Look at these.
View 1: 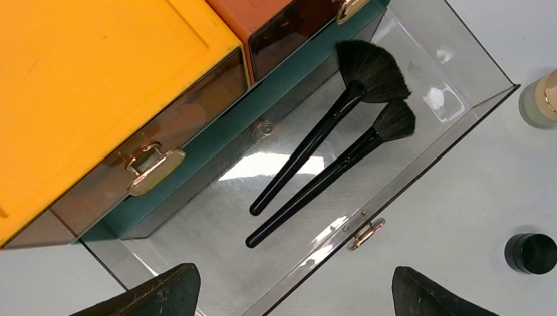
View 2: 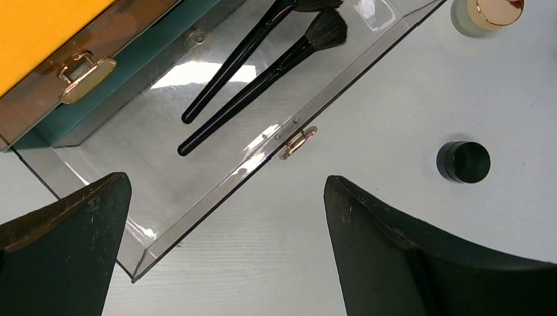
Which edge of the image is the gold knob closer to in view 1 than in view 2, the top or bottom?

bottom

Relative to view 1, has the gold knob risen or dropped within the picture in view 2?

risen

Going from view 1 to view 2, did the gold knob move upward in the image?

yes

